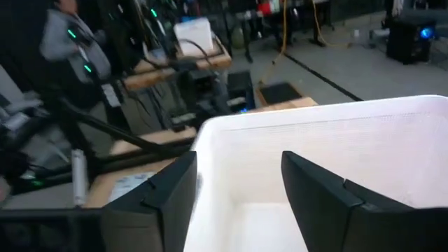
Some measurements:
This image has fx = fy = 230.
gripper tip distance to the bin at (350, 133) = 13 in
